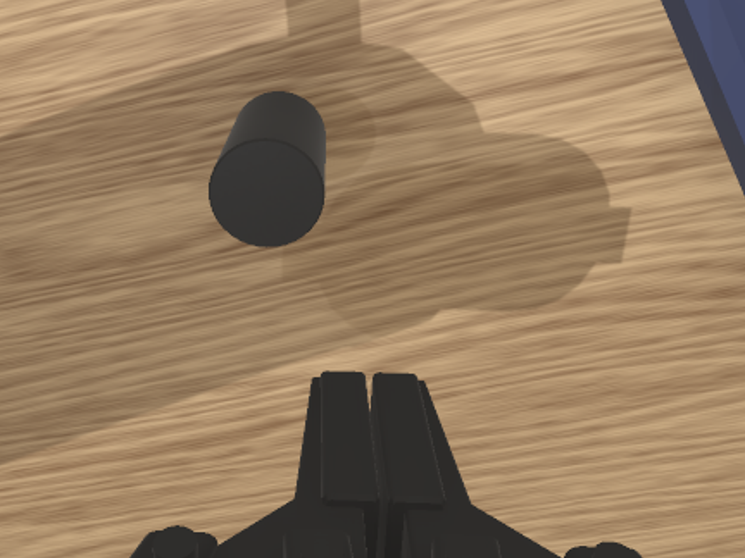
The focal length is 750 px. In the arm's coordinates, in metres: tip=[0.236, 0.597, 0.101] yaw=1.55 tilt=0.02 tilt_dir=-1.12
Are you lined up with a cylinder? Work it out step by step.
Cylinder: pixel (271, 171)
Spot straight below the gripper: (352, 251)
Gap right in the picture ≈ -0.017 m
Gap up in the picture ≈ 0.033 m
Picture right, in the arm's axes = (cos(yaw), sin(yaw)) = (cos(1.55), sin(1.55)) = (0.021, 1.000)
Picture up, in the arm's axes = (-sin(yaw), cos(yaw)) = (-1.000, 0.021)
Move = gap right × picture right + gap up × picture up = -0.017 × (0.021, 1.000) + 0.033 × (-1.000, 0.021) = (-0.033, -0.016) m
Target = tip + move = (0.236, 0.597) + (-0.033, -0.016) = (0.203, 0.581) m
Length of the move = √((-0.033)² + (-0.016)²) = 0.037 m
Lined up (within 0.02 m)? 0.037 ≥ 0.02, so no
